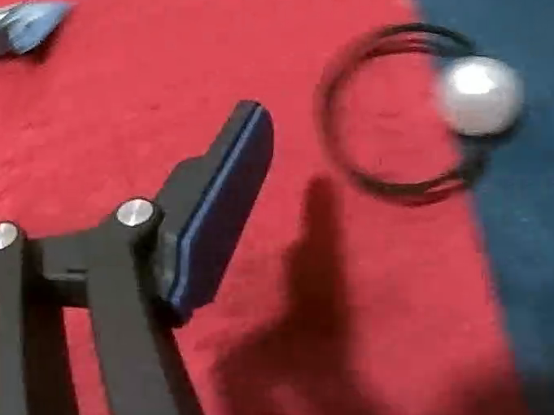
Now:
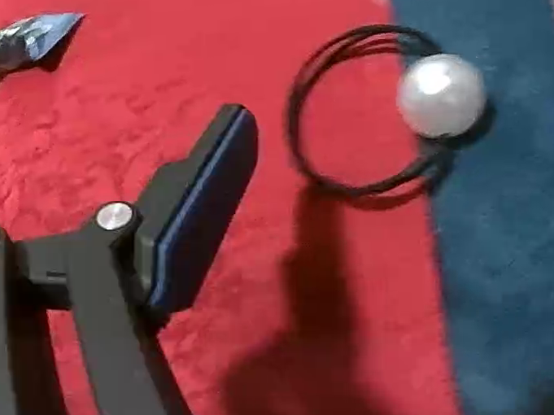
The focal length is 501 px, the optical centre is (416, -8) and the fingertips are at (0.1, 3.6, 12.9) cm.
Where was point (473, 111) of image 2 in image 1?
[514, 111]
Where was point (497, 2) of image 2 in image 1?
[521, 9]
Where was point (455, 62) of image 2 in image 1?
[495, 63]
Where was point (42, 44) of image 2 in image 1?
[30, 34]
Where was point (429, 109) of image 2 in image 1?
[472, 108]
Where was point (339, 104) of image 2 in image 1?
[369, 101]
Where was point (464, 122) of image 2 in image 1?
[506, 121]
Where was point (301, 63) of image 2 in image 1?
[327, 59]
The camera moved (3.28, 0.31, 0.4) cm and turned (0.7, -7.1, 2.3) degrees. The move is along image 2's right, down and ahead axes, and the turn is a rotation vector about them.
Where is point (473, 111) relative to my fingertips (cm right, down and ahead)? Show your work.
Same point in image 1: (514, 111)
Lens distortion: small
Corrected for the turn = (514, 111) rotated by (-0.7, 7.1, -2.3) degrees = (586, 116)
Disparity in x = 586 - 473 = 113 px
Pixels from centre = 586 - 416 = 170 px
Depth = (focal length * move right - pixels from centre * move ahead) / disparity = (501 * 3.28 - 170 * 0.4) / 113 = (1643.28 - 68) / 113 = 1575.28 / 113 = 13.9 cm
Right of the camera = (x - centre x) * depth / focal length = (473 - 416) * 13.9 / 501 = 1.6 cm
Down from the camera = (y - centre y) * depth / focal length = (111 - (-8)) * 13.9 / 501 = 3.3 cm
From the fingertips = (right, down, depth) - fingertips = (1.6, 3.3, 13.9) - (0.1, 3.6, 12.9) = (1.5, -0.3, 1.0) cm
Between the fingers? maybe
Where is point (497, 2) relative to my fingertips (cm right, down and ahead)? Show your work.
Same point in image 1: (521, 9)
Lens distortion: small
Corrected for the turn = (521, 9) rotated by (-0.7, 7.1, -2.3) degrees = (589, 10)
Disparity in x = 589 - 497 = 92 px
Pixels from centre = 589 - 416 = 173 px
Depth = (focal length * move right - pixels from centre * move ahead) / disparity = (501 * 3.28 - 173 * 0.4) / 92 = (1643.28 - 69.2) / 92 = 1574.08 / 92 = 17.1 cm
Right of the camera = (x - centre x) * depth / focal length = (497 - 416) * 17.1 / 501 = 2.8 cm
Down from the camera = (y - centre y) * depth / focal length = (2 - (-8)) * 17.1 / 501 = 0.3 cm
From the fingertips = (right, down, depth) - fingertips = (2.8, 0.3, 17.1) - (0.1, 3.6, 12.9) = (2.7, -3.3, 4.2) cm
Between the fingers? no
